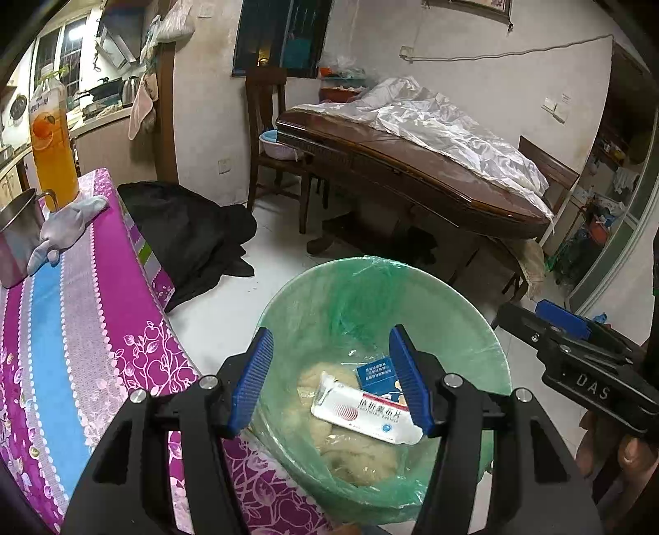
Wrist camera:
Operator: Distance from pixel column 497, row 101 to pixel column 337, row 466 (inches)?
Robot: ~69.5 inches
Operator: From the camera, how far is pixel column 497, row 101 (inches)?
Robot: I'd estimate 39.5 inches.
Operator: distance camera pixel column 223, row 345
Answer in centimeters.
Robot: 93.4 centimeters, roughly.
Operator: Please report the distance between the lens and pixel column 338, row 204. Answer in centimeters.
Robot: 178.2 centimeters from the camera.
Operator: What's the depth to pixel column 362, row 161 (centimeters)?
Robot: Estimated at 55.9 centimeters.
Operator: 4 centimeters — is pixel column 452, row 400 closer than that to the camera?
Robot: No.
